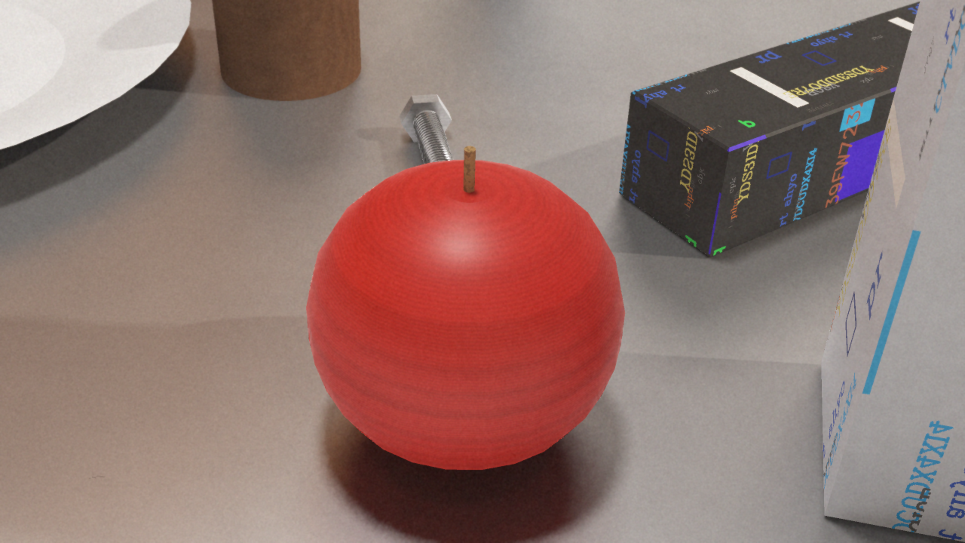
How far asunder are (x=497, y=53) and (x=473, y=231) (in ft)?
0.785

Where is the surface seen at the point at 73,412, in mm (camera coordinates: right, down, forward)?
(-103, 36, 281)

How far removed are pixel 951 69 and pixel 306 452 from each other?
0.167 m

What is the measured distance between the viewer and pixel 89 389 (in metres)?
0.288

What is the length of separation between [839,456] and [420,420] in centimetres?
9.6

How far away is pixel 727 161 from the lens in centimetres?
32.3

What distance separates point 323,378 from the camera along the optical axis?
0.825 ft

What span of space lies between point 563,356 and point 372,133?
18.9 cm

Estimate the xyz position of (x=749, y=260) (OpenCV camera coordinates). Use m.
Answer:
(0.082, -0.003, 0.343)

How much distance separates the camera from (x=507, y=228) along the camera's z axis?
0.235 metres

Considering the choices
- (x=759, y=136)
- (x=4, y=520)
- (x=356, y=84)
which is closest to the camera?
(x=4, y=520)

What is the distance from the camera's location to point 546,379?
233 mm

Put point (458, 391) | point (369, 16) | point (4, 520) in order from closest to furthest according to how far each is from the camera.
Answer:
point (458, 391) → point (4, 520) → point (369, 16)

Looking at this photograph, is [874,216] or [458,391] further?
[874,216]

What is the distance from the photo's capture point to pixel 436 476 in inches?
10.51

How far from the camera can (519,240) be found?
9.19 inches

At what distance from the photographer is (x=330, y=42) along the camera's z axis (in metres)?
0.413

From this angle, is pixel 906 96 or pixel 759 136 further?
pixel 759 136

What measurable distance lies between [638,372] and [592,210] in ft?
0.262

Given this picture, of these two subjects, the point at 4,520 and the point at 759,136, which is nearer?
the point at 4,520

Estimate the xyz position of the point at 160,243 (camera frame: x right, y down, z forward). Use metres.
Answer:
(-0.099, -0.009, 0.342)

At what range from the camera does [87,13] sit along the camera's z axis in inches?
18.04

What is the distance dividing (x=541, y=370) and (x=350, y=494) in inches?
2.42
